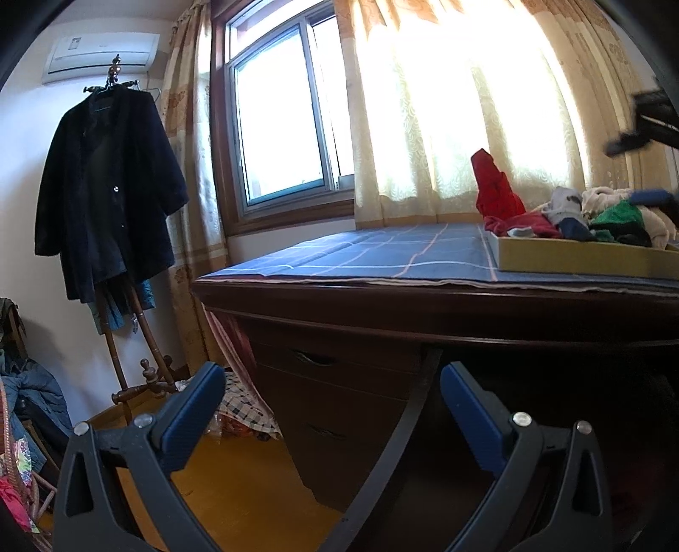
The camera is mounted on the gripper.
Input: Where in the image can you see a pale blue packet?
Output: No pale blue packet in this image
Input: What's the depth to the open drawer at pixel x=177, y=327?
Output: Can't see any open drawer
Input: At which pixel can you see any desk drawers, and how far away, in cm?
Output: x=331, y=374, 35.6 centimetres
